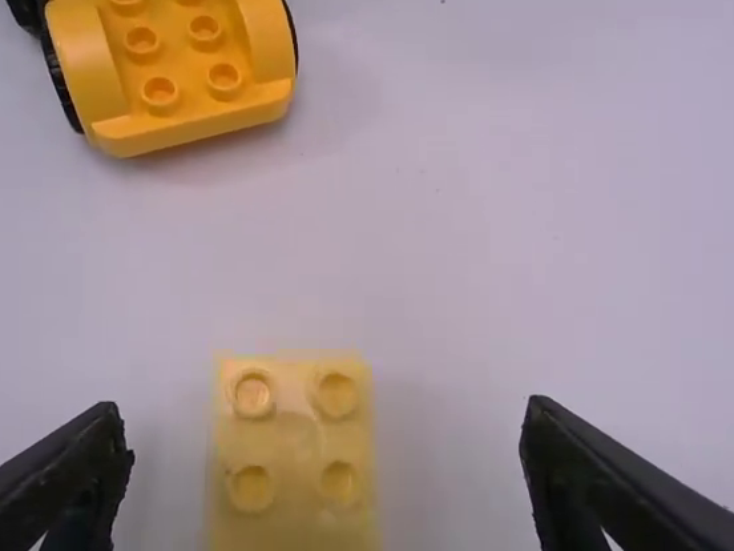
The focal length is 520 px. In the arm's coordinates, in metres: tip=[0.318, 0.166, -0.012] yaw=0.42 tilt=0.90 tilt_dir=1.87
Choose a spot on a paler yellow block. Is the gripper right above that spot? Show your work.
Paler yellow block: at (290, 470)
Where the gripper would land: (320, 431)
Error right in the picture ≈ -0.005 m
Error up in the picture ≈ -0.007 m
Picture right, in the arm's axes = (cos(yaw), sin(yaw)) = (cos(0.42), sin(0.42)) = (0.913, 0.408)
Picture up, in the arm's axes = (-sin(yaw), cos(yaw)) = (-0.408, 0.913)
Move = error right × picture right + error up × picture up = -0.005 × (0.913, 0.408) + (-0.007) × (-0.408, 0.913) = (-0.002, -0.008) m
New position = tip + move = (0.318, 0.166) + (-0.002, -0.008) = (0.316, 0.158) m
Distance to move = √((-0.002)² + (-0.008)²) = 0.008 m
Lined up (within 0.02 m)? 0.008 < 0.02, so yes
